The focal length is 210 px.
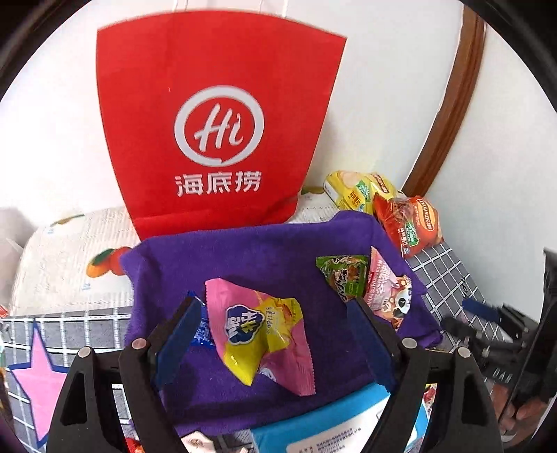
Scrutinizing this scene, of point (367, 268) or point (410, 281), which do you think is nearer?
point (367, 268)

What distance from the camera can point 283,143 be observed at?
0.207 metres

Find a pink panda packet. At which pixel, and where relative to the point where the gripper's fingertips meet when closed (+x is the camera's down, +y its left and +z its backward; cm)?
(386, 293), offset (2.3, -12.8, -8.5)

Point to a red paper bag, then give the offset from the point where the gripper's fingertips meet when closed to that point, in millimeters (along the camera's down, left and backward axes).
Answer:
[216,132], offset (-135, 54, -43)

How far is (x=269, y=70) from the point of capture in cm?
14.0

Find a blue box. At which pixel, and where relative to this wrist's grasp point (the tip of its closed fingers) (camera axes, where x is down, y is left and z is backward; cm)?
(331,418), offset (9.6, -4.2, 1.6)

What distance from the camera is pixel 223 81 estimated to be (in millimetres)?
137

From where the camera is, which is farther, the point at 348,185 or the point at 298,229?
the point at 348,185

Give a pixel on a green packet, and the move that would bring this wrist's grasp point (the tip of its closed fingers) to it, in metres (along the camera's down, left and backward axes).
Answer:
(343, 275), offset (0.003, -0.076, -0.097)

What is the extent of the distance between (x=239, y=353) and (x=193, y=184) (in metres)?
0.172

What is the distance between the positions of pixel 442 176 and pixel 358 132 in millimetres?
339

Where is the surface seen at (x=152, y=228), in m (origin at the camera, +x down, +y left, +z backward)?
(-0.017, 0.151, -0.234)

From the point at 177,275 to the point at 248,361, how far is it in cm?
12.6

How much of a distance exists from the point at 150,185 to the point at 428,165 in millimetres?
667

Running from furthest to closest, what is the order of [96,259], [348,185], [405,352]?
[348,185] → [96,259] → [405,352]

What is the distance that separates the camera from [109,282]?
0.680 ft

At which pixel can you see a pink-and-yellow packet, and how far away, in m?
(258, 335), 0.153 m

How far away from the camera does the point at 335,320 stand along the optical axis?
231mm

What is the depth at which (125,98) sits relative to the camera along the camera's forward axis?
4.44 inches

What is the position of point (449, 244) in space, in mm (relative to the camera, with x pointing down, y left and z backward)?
(8, -522, -482)

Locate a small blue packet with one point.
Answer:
(202, 335)

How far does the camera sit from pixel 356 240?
0.302 metres

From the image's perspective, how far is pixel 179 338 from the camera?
0.256ft
